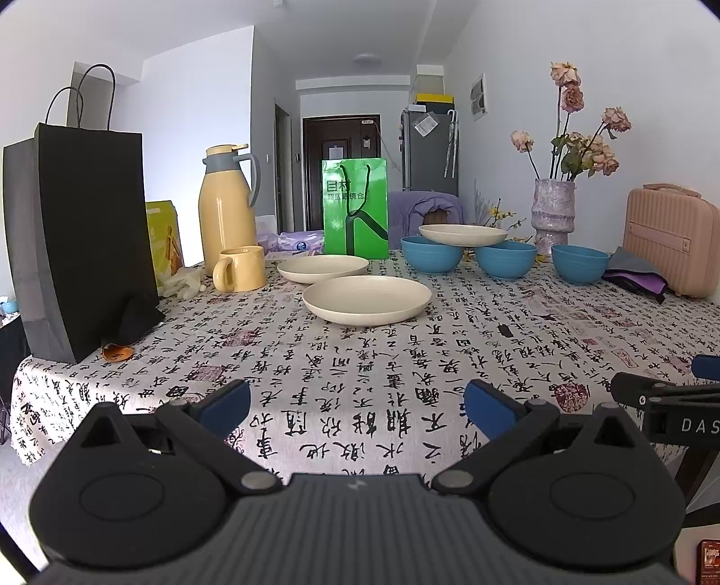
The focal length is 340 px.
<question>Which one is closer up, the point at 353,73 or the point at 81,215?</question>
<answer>point at 81,215</answer>
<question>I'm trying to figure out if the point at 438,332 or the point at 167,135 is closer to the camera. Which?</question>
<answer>point at 438,332</answer>
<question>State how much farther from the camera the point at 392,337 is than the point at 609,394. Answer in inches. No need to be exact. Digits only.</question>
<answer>6</answer>
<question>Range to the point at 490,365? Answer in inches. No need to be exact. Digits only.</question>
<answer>13</answer>
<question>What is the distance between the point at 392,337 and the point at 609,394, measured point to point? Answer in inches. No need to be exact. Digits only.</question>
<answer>10</answer>
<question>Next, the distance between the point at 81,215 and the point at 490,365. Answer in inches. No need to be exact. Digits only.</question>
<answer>22</answer>
